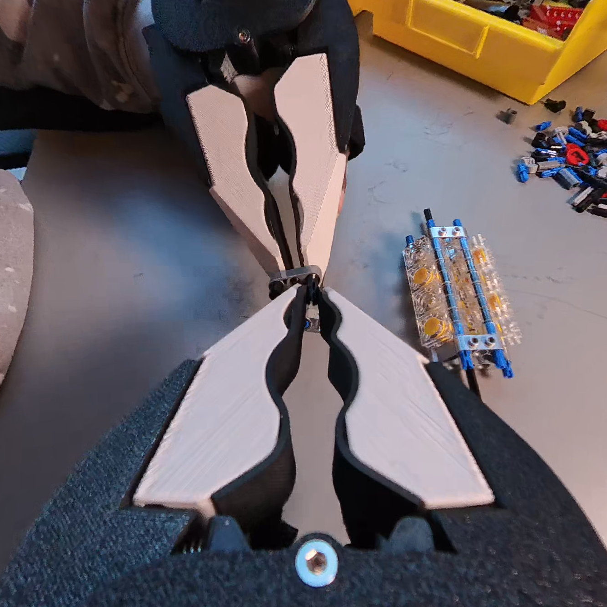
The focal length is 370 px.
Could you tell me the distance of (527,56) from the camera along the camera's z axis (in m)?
0.297

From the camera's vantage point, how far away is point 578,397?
181 millimetres

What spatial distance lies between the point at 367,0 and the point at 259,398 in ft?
1.419

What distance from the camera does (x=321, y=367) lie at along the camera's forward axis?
19.5 cm

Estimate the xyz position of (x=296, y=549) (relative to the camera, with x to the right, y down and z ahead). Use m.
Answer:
(-0.001, 0.036, 0.051)

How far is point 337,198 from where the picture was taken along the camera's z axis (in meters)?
0.167

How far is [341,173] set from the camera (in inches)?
6.48

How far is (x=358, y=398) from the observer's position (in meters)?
0.083

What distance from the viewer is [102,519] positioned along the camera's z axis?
0.195ft

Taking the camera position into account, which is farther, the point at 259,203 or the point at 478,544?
the point at 259,203

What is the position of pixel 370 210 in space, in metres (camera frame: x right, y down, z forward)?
(0.047, -0.064, 0.261)

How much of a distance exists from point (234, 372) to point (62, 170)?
0.281 metres

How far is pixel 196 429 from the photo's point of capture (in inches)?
3.00

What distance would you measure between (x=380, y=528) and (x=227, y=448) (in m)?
0.035

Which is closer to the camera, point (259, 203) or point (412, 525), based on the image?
point (412, 525)

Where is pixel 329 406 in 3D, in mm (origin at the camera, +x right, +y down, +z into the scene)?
(13, 53, 183)

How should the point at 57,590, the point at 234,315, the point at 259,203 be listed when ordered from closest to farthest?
1. the point at 57,590
2. the point at 259,203
3. the point at 234,315

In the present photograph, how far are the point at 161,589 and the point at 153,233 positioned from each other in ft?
0.775

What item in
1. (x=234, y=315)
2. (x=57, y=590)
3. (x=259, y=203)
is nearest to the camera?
(x=57, y=590)

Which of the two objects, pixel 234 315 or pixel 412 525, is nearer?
pixel 412 525

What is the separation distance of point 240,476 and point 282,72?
0.180 m

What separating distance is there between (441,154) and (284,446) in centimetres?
28.7

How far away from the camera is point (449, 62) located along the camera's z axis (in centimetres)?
35.2
